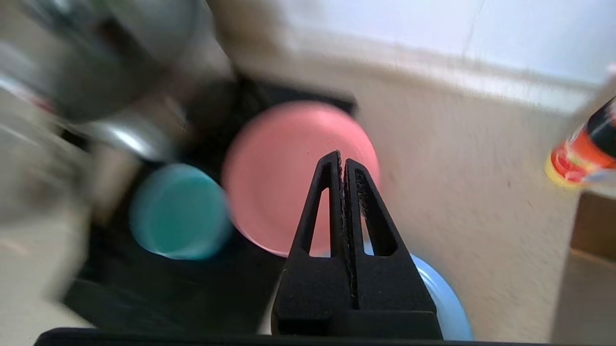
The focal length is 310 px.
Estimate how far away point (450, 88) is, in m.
0.42
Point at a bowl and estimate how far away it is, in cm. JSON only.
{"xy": [178, 211], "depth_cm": 42.3}
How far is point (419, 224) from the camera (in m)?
0.37
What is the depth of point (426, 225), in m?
0.37
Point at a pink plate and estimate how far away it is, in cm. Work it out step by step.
Pixel: (269, 182)
Endpoints: (232, 215), (357, 123)
Size in the image = sqrt((357 - 232)**2 + (215 - 123)**2) = 155 px
Physical size ~ 20.3 cm
Distance from the camera = focal length * physical size / size in the image = 310 * 20.3 / 155 = 40.6 cm
